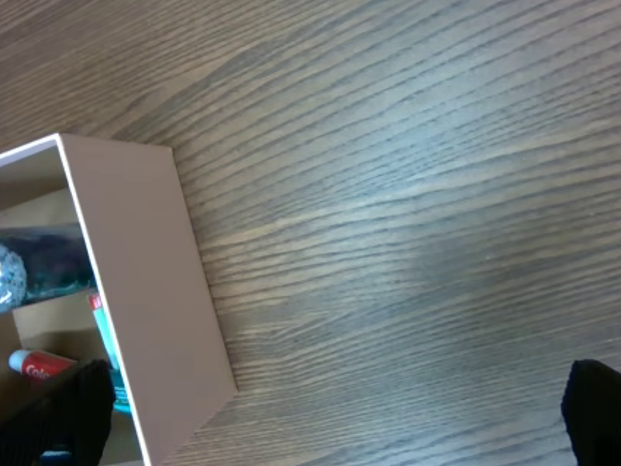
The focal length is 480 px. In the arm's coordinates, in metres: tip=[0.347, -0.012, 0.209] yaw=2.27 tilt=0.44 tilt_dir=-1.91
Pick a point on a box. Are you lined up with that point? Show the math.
Box: at (95, 183)
Spot straight below the gripper: (410, 248)
Gap right in the image ≈ -0.169 m
Gap up in the image ≈ 0.041 m
Image right, in the arm's axes = (cos(yaw), sin(yaw)) = (cos(2.27), sin(2.27)) = (-0.644, 0.765)
Image up, in the arm's axes = (-sin(yaw), cos(yaw)) = (-0.765, -0.644)
Move = gap right * image right + gap up * image up = -0.169 * (-0.644, 0.765) + 0.041 * (-0.765, -0.644) = (0.077, -0.156) m
Goal = tip + move = (0.347, -0.012) + (0.077, -0.156) = (0.424, -0.168) m
Distance to move = sqrt(0.077^2 + (-0.156)^2) = 0.174 m
Lined up (within 0.02 m)? 0.174 >= 0.02, so no
